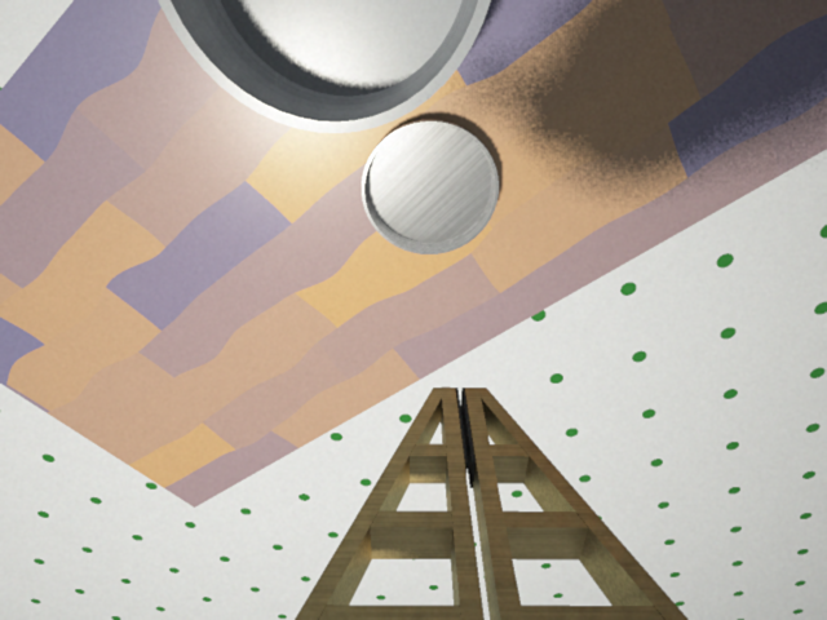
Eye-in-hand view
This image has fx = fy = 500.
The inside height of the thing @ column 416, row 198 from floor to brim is 8 mm.
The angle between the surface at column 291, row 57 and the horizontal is 0 deg.
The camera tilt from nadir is 33 deg.
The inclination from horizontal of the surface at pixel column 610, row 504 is 0 deg.
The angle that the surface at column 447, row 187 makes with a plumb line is 90 deg.
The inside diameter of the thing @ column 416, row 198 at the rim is 55 mm.
